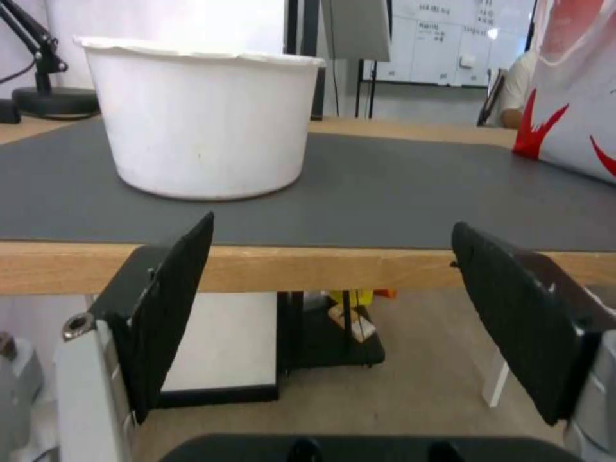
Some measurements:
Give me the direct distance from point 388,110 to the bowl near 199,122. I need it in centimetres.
They're about 314.8 centimetres apart.
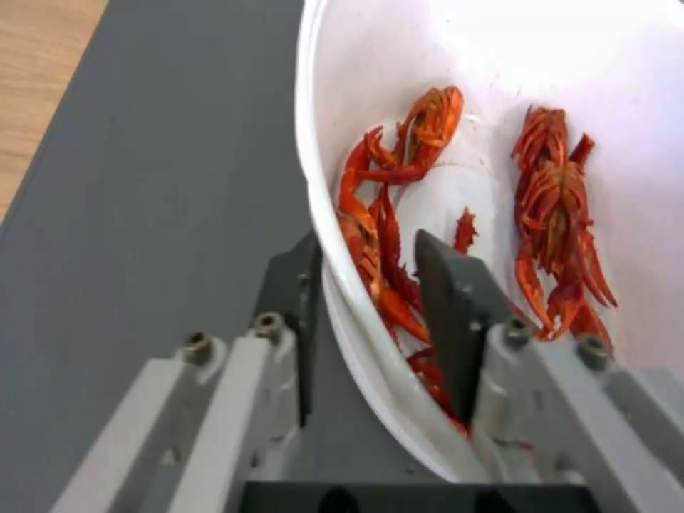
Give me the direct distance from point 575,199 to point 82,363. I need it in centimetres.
They're about 25.8 centimetres apart.
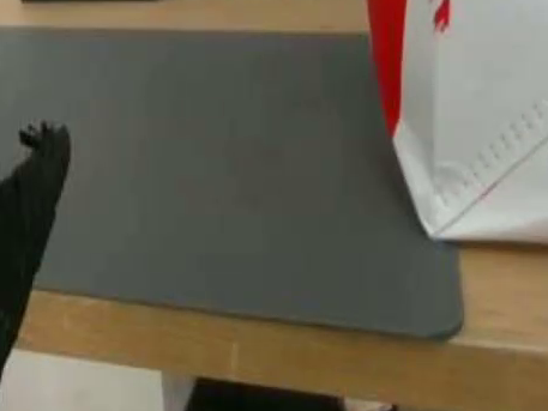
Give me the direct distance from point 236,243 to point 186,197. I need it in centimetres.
They're about 5.3 centimetres apart.
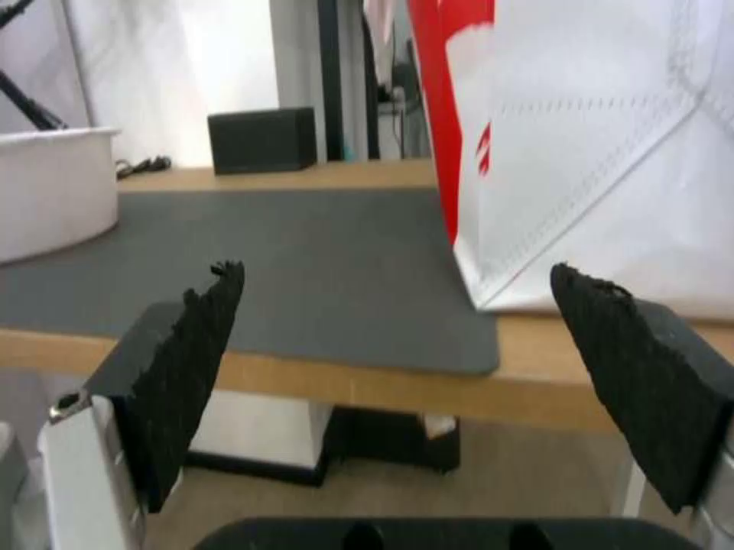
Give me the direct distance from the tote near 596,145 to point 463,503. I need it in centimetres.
They're about 113.4 centimetres apart.
